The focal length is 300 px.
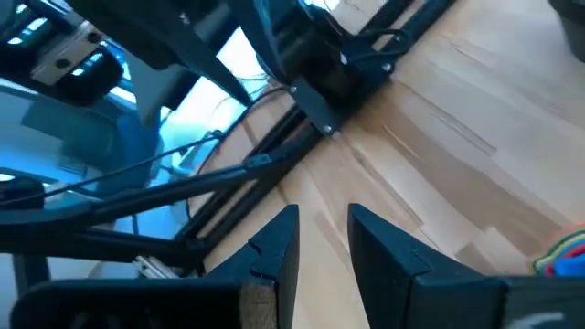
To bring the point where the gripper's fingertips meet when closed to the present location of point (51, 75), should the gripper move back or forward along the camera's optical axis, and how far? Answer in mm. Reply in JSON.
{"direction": "forward", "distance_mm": 38}

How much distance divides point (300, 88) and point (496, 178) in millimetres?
284

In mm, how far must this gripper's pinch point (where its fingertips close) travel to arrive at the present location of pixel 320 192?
292

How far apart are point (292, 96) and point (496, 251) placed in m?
0.324

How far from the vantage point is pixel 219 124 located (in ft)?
1.949

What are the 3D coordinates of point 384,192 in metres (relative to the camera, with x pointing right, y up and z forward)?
(0.100, -0.031, 0.344)

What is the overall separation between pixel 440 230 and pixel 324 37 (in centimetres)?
23.3

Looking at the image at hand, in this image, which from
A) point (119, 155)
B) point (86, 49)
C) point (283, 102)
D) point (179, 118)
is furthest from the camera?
point (119, 155)

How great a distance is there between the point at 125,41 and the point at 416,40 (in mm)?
356

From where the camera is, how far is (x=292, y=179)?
1.433 feet

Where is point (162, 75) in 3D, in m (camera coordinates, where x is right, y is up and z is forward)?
(-0.324, 0.214, 0.702)

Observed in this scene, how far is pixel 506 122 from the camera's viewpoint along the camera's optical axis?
0.290 m

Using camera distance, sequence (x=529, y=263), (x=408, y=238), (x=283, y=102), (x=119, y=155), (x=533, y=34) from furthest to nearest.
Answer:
(x=119, y=155) > (x=283, y=102) > (x=533, y=34) > (x=529, y=263) > (x=408, y=238)

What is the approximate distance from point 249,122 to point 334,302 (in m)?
0.335

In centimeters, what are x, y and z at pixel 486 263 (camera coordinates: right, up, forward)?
(16.8, -8.8, 26.3)

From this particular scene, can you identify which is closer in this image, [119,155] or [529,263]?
[529,263]

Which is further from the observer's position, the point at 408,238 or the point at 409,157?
the point at 409,157

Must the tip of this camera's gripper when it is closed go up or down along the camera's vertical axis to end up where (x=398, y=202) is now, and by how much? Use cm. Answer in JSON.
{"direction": "down", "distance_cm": 2.3}

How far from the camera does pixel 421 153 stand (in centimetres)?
33.1

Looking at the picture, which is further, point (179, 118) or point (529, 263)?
point (179, 118)

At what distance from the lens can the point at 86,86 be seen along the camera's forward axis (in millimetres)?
164

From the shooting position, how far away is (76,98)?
164 millimetres

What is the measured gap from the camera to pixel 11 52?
13.6cm

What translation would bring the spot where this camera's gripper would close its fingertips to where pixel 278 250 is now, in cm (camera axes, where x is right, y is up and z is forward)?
(-1.5, -0.1, -4.0)

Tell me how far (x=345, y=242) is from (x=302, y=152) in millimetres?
144

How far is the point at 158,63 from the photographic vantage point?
15.5cm

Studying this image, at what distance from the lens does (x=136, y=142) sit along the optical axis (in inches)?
64.36
